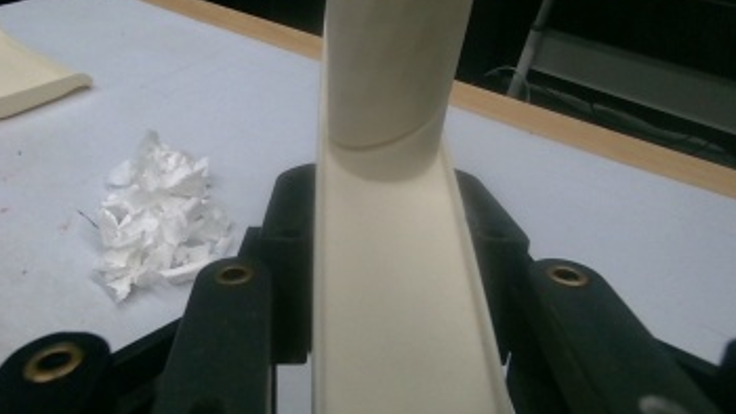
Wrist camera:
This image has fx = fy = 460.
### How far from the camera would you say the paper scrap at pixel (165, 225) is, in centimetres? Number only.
28.2

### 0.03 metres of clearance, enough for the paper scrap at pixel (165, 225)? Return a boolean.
false

